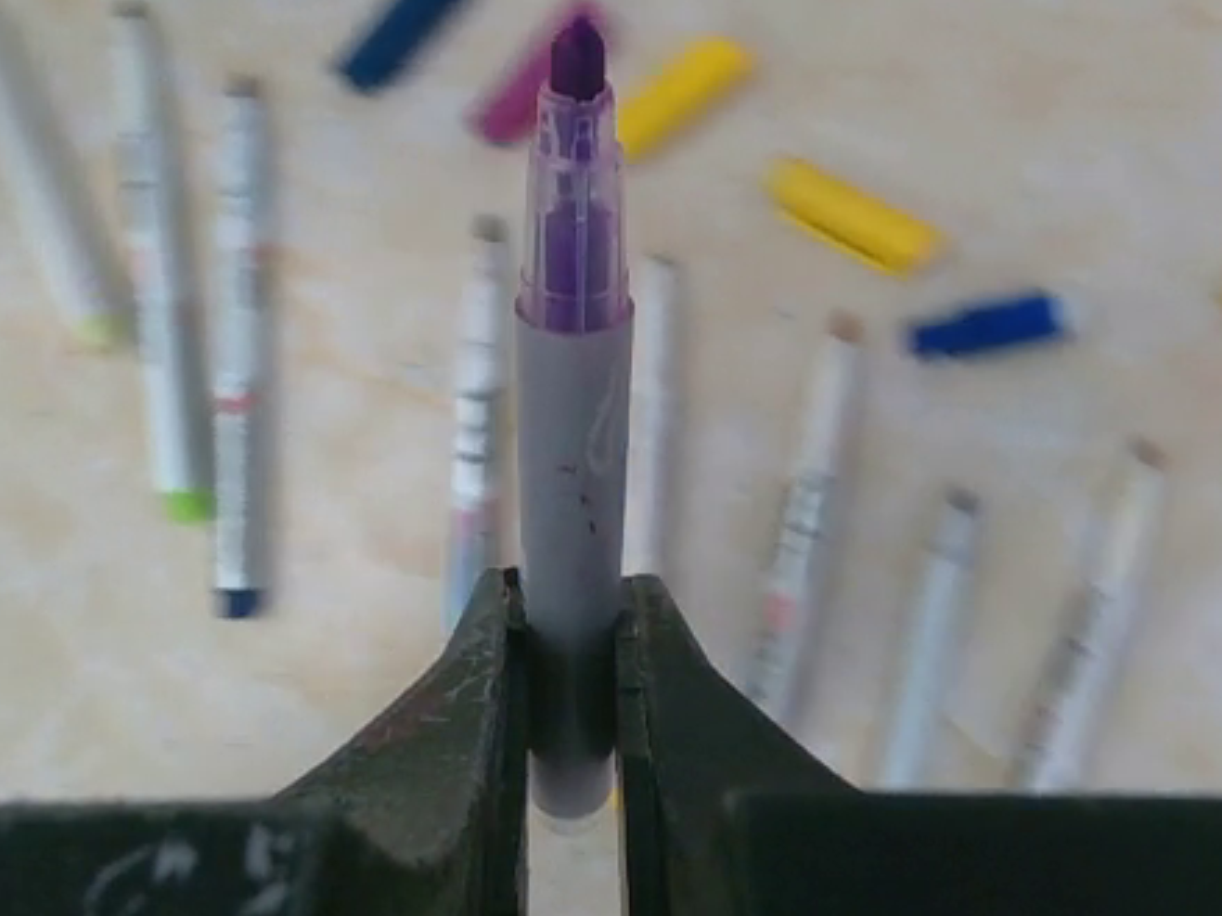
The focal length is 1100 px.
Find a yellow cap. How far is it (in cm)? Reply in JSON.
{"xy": [819, 201], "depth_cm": 25.7}
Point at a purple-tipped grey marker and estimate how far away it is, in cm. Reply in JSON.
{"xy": [572, 349], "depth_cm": 9.6}
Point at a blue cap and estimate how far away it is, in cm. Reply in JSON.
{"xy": [416, 12], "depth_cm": 26.6}
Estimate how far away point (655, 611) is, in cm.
12.7
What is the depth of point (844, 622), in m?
0.259
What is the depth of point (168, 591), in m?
0.273
